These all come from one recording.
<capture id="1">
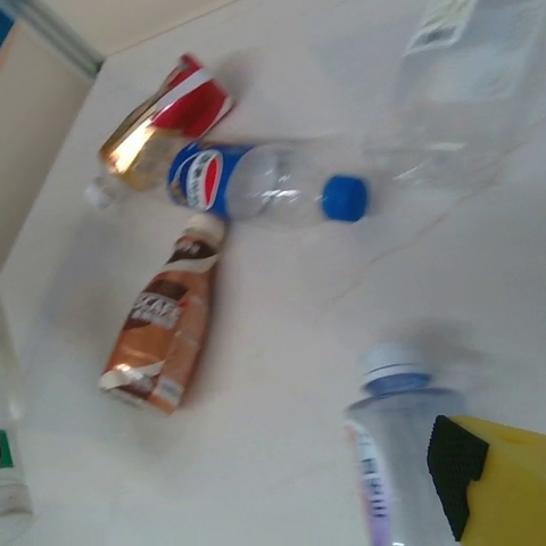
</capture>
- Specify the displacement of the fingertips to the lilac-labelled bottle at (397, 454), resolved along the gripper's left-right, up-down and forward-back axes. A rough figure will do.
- Right 77 millimeters / down 78 millimeters / forward 63 millimeters
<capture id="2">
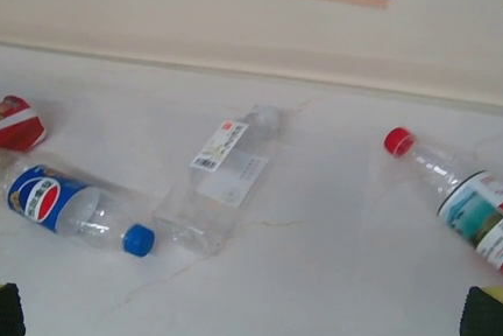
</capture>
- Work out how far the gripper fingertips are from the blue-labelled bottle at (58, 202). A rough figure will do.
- 425 millimeters
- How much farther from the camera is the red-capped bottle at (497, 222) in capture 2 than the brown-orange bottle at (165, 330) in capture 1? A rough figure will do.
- 88 millimeters
